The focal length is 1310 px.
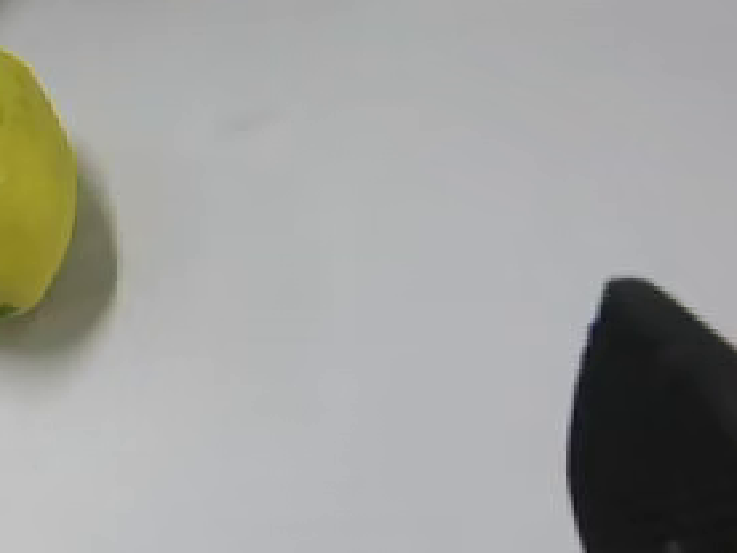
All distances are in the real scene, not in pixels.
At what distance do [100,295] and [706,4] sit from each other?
223 mm

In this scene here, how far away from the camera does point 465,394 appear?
0.374 metres

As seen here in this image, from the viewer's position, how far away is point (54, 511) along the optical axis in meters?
0.361

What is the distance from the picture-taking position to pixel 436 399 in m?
0.373

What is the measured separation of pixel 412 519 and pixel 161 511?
0.067 m

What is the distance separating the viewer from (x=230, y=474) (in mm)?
364

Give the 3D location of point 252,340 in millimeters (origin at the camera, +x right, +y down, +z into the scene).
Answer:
(-34, 19, 384)

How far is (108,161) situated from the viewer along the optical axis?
416 millimetres

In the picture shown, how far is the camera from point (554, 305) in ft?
1.270

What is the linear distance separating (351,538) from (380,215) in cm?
10.0

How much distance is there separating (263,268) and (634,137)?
0.124m

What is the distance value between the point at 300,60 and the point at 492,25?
2.60 inches

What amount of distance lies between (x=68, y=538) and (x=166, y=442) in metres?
0.036

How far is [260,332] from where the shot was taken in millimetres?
385

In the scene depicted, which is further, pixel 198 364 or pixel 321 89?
pixel 321 89

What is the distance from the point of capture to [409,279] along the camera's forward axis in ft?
1.288

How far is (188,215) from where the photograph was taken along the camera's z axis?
1.331 feet

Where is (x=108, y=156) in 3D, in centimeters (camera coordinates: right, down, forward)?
(-8.4, -3.8, 41.7)

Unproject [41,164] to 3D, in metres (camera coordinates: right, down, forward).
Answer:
(-0.090, -0.031, 0.356)
